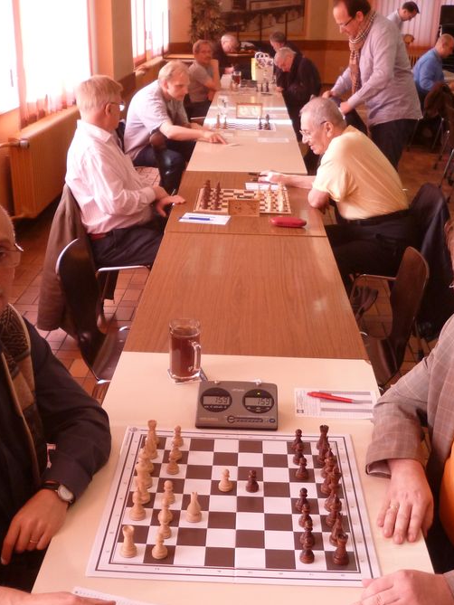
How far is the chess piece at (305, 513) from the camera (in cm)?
146.2
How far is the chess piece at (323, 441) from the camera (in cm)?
171.0
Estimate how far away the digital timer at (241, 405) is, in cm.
182.0
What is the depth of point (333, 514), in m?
1.438
